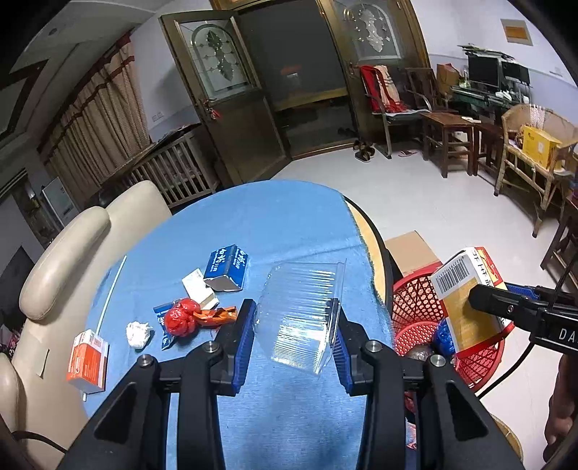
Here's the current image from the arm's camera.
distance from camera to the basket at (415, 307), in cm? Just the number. 38.0
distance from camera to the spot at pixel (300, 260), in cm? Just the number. 40.4
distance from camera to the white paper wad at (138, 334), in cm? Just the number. 33.7
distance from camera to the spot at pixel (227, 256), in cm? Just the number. 41.0
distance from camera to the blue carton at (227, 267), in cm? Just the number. 38.7
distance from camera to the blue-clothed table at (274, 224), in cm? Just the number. 51.7
